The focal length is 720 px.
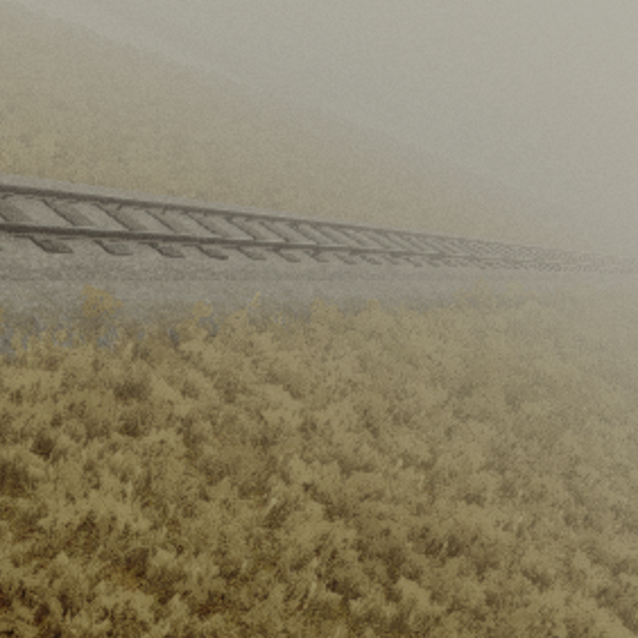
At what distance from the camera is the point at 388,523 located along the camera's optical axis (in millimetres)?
8131

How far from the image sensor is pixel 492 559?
8.72m

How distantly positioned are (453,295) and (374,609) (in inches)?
500

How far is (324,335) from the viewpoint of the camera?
13694mm

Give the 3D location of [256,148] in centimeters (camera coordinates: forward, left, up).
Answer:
(2663, 210, 622)

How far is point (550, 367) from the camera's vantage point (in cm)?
1607

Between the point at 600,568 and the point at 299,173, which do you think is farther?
the point at 299,173

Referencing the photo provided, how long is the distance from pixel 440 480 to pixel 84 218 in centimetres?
736

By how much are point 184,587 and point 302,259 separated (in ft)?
32.9

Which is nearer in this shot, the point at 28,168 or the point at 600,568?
the point at 600,568

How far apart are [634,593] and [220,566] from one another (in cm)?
581

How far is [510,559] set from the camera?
28.4 ft

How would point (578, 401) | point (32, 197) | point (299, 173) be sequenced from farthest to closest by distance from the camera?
point (299, 173)
point (578, 401)
point (32, 197)

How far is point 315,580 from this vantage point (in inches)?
282

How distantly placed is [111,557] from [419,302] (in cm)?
1161

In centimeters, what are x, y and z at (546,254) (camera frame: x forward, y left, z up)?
(3241, -1064, 298)

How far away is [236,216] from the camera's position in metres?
16.5

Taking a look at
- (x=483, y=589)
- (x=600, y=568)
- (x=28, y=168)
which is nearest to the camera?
(x=483, y=589)

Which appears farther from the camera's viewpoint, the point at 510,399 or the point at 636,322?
the point at 636,322

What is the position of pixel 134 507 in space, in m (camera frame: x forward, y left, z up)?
(7.05, 1.66, -1.76)
